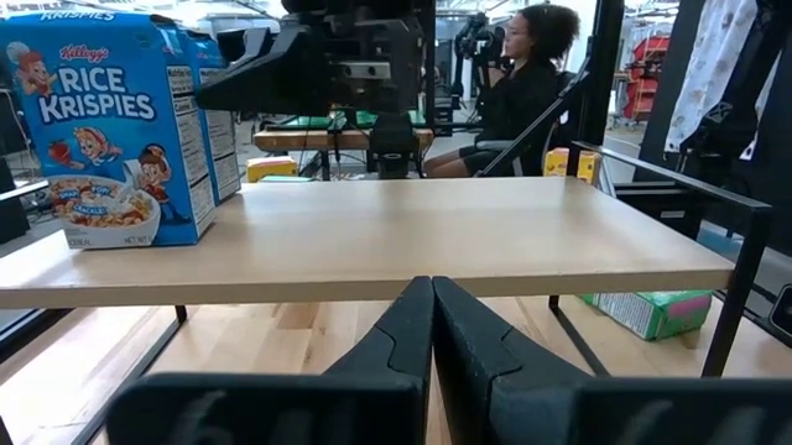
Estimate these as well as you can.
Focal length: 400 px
How far should the end effector advance along its axis to be level with the blue cereal box at (97,62)?
A. 3.3 centimeters
B. 6.3 centimeters
C. 1.8 centimeters
D. 12.0 centimeters
Answer: D
fingertips—the green box at (658,314) distance?
A. 73.3 centimeters
B. 7.7 centimeters
C. 34.5 centimeters
D. 16.3 centimeters
Answer: C
Sideways distance, fingertips to the blue cereal box at (97,62)?
A. right by 16.4 centimeters
B. left by 16.4 centimeters
Answer: B
wrist camera vertical offset from the gripper's centerline to the blue cereal box at (97,62)
A. down by 6.5 centimeters
B. up by 6.5 centimeters
Answer: B
